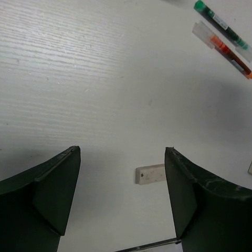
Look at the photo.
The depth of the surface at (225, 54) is 29.9 centimetres.
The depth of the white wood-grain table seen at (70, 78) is 21.5 centimetres.
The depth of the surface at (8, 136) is 19.8 centimetres.
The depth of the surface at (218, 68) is 30.3 centimetres.
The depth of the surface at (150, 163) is 27.6 centimetres.
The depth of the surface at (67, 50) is 21.0 centimetres.
